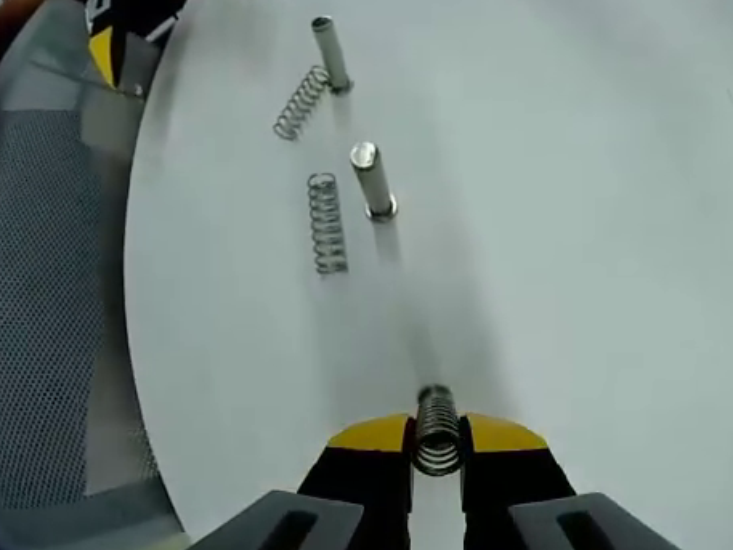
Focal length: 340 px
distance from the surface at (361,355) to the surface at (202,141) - 0.18 meters
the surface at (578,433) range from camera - 0.14 meters
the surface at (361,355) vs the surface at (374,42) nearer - the surface at (361,355)
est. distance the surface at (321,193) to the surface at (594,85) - 0.20 meters
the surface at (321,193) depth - 0.18 meters
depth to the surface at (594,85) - 0.17 meters
